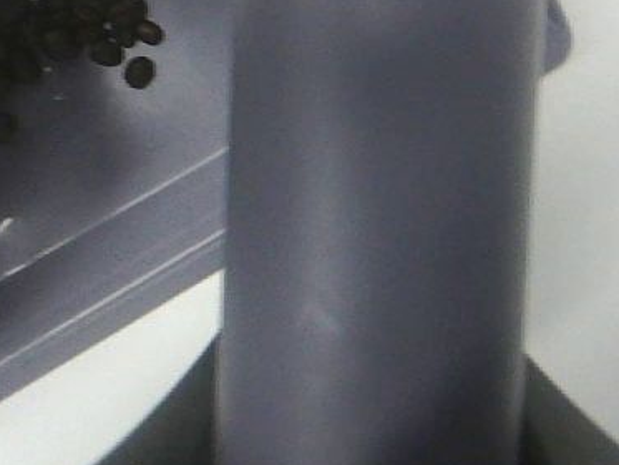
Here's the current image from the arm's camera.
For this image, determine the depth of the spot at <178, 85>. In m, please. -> 0.260
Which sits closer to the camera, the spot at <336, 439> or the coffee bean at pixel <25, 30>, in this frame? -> spot at <336, 439>
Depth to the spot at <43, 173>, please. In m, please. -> 0.264
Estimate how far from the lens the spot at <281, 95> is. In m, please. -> 0.078
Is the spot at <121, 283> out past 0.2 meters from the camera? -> yes
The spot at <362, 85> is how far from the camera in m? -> 0.075
